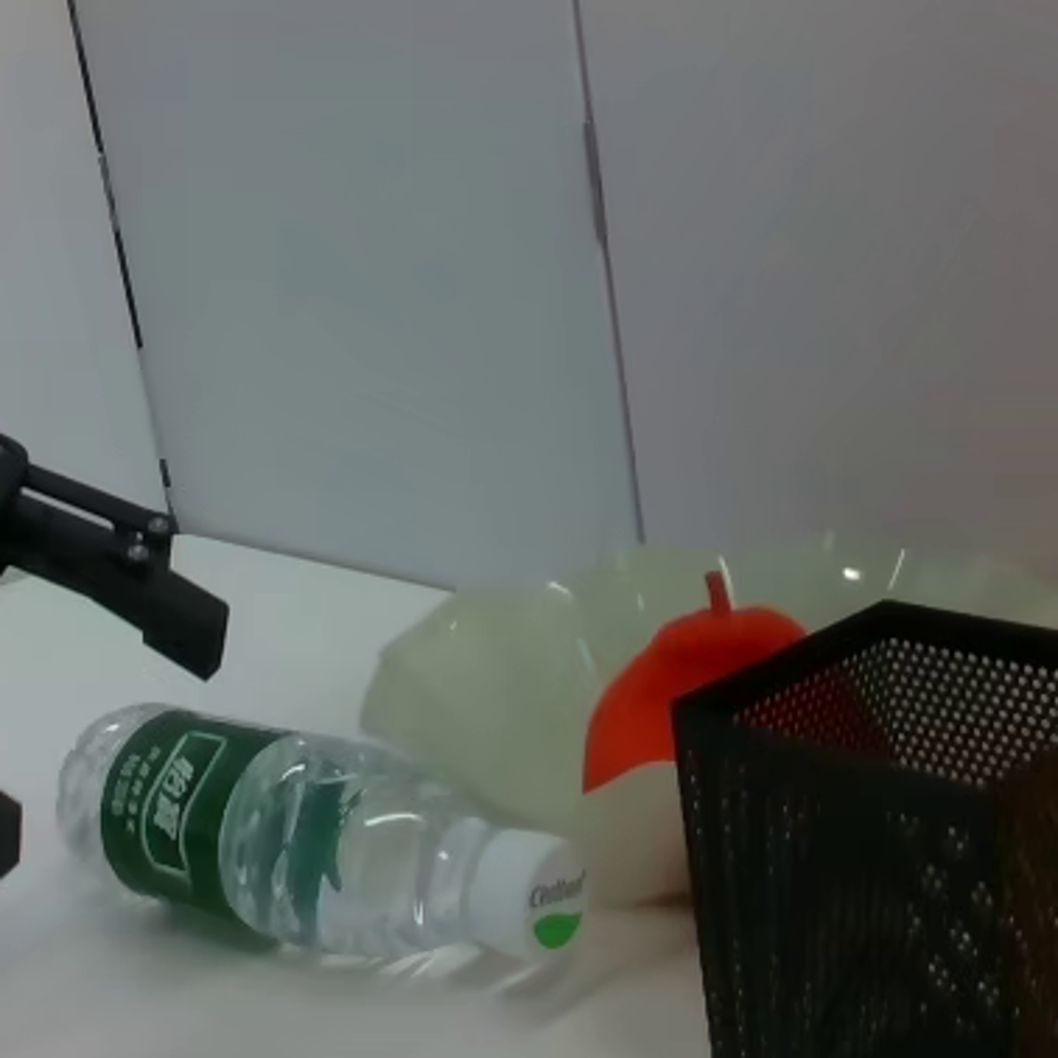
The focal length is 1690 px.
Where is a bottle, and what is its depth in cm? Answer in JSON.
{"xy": [317, 841], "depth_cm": 47.1}
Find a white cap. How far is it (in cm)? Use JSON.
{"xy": [530, 888], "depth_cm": 43.0}
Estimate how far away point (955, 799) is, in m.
0.290
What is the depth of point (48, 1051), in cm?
47.2
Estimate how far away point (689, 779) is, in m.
0.344
